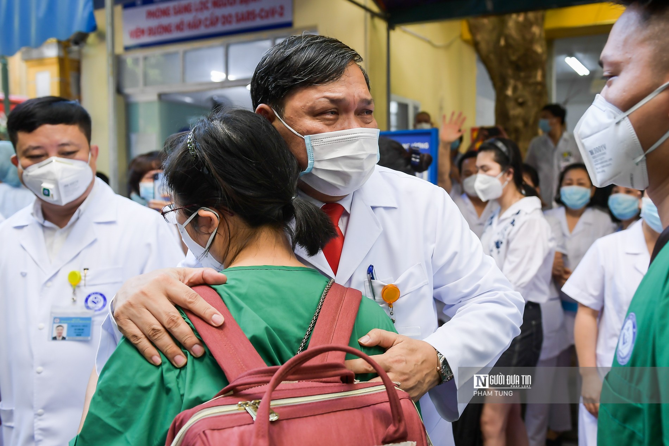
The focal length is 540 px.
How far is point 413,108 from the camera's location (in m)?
7.01

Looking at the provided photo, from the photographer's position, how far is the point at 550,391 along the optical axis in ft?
15.3

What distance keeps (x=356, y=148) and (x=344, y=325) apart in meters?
0.72

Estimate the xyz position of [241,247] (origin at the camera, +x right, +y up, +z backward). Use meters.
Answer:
(-0.22, -0.06, -1.28)

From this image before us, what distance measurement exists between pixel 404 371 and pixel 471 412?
2.43 m

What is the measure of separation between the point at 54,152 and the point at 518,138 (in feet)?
19.2

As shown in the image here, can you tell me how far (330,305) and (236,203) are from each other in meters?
0.32

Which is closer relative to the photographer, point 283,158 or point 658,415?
point 658,415

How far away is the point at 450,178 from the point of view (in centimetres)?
586

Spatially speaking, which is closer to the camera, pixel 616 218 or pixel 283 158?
pixel 283 158

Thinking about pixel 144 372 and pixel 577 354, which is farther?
pixel 577 354

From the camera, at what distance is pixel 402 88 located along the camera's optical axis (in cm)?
681

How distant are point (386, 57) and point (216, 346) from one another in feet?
19.2

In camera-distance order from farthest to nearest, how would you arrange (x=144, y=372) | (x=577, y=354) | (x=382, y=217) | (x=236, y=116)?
1. (x=577, y=354)
2. (x=382, y=217)
3. (x=236, y=116)
4. (x=144, y=372)

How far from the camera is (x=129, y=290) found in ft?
4.09

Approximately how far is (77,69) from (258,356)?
848 cm

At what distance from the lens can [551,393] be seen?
462cm

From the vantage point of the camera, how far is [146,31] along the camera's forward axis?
730 centimetres

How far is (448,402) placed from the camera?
1515mm

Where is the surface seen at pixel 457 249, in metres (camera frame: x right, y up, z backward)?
(0.38, -0.08, -1.68)

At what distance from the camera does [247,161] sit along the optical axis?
48.0 inches

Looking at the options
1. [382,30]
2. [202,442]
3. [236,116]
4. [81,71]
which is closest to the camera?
[202,442]

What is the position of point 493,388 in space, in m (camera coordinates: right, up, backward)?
(1.03, -1.08, -3.49)
